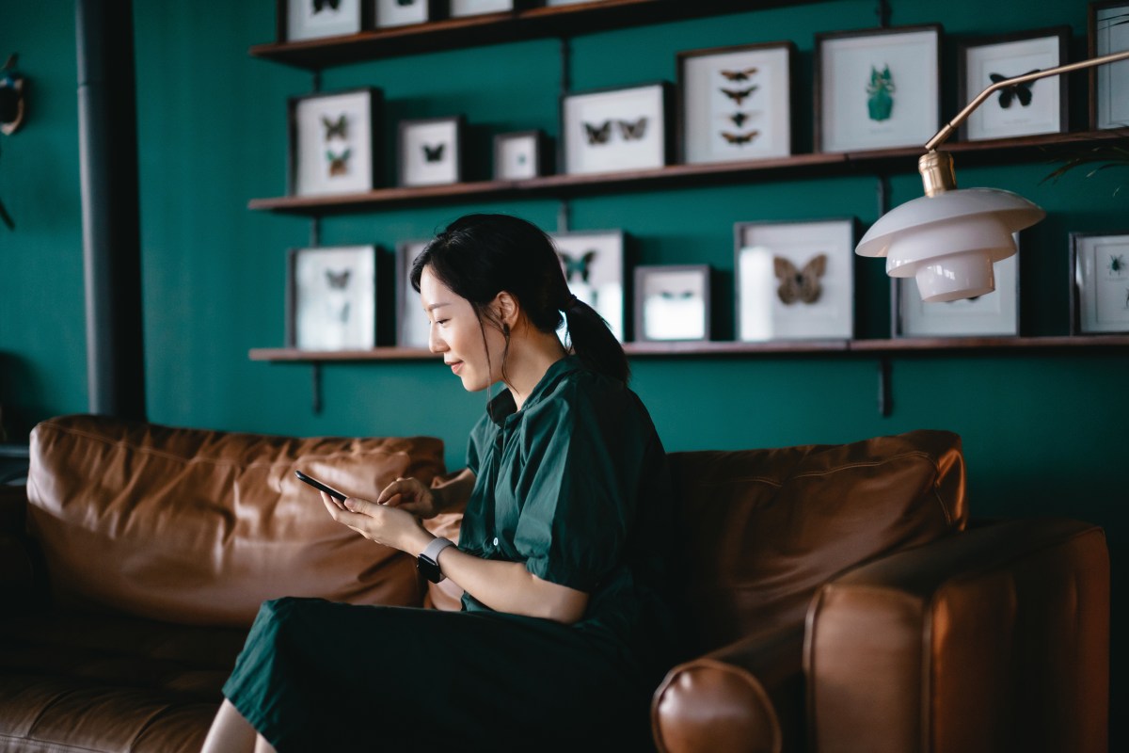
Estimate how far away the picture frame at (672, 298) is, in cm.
263.7
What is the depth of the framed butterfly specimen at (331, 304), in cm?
305.1
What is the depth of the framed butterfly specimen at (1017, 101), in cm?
230.3
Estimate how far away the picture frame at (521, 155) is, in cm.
281.4
